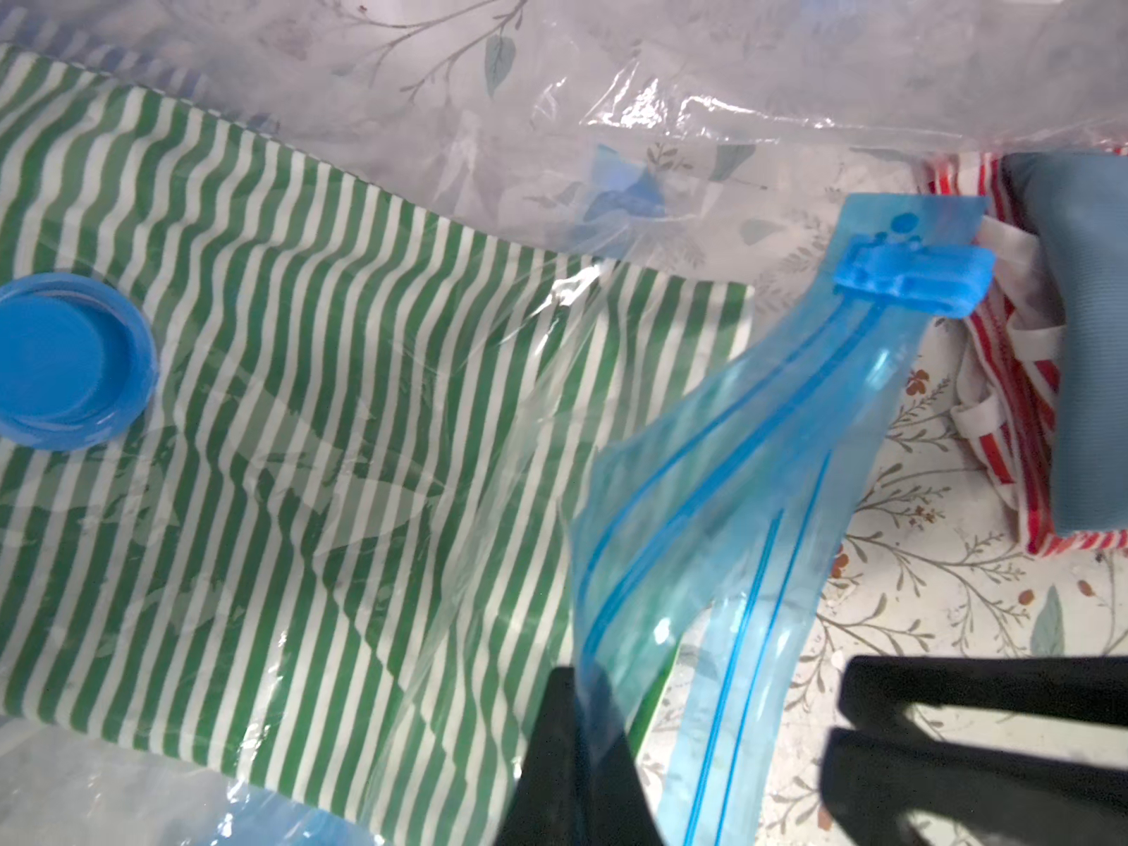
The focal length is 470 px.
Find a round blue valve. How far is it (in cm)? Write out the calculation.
Pixel: (54, 359)
Edges: (50, 273), (63, 451)
Size in pixels = √((63 − 50)² + (451 − 273)²) = 178 px
Real size ≈ 5.5 cm
Distance from the camera = focal length × real size ÷ size in pixels = 470 × 5.5 ÷ 178 = 14.5 cm
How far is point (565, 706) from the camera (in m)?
0.08
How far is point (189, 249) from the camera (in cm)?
17.7
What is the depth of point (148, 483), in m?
0.17
